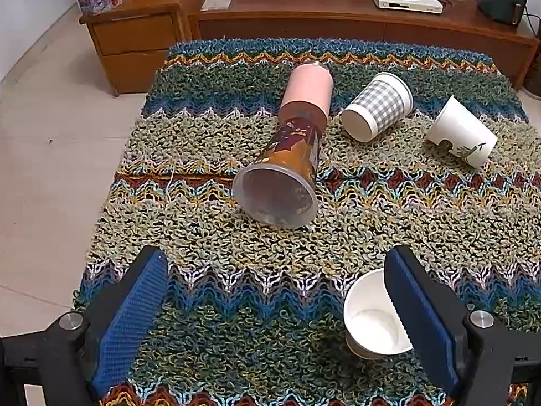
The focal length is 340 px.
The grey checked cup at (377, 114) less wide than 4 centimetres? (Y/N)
N

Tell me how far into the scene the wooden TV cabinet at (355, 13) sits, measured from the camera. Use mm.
1341 millimetres

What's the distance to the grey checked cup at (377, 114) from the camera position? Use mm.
419 millimetres

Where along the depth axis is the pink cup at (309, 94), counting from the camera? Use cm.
43.0 centimetres

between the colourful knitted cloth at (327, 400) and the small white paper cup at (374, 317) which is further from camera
the small white paper cup

